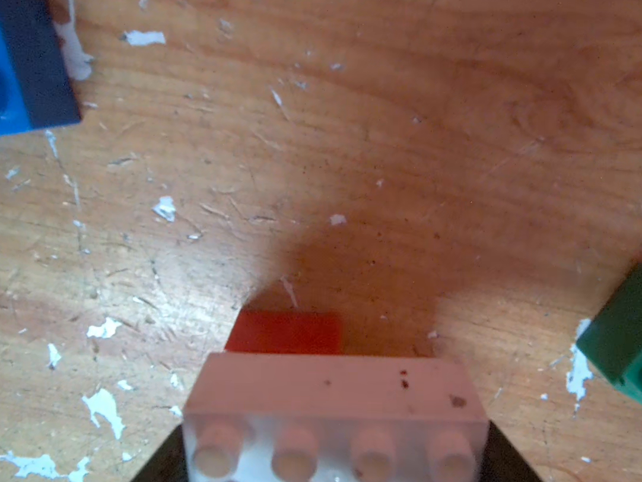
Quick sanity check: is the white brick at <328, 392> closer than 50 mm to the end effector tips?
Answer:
yes
